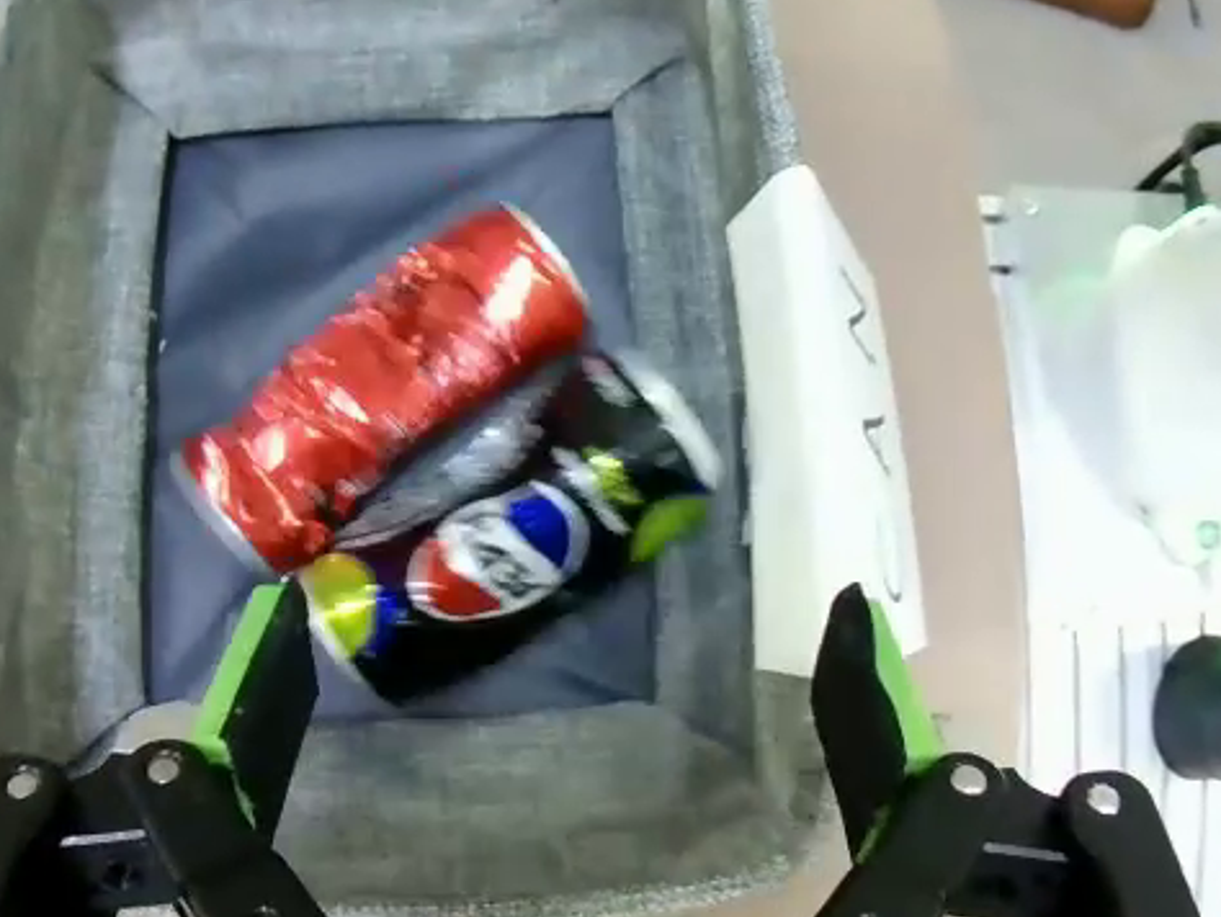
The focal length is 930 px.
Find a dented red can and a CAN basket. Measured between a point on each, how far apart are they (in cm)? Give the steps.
Dented red can: pixel (385, 390), depth ≈ 25.5 cm
CAN basket: pixel (24, 274), depth ≈ 26.7 cm
Gap across the image ≈ 12.4 cm
Depth gap = 26.7 - 25.5 = 1.2 cm
Distance = √(gap across the image² + depth gap²) = √(12.4² + 1.2²) = 12.5 cm
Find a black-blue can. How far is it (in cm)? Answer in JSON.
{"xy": [513, 557], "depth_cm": 25.1}
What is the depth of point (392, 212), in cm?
32.0
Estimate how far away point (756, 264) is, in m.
0.24
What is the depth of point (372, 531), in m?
0.26
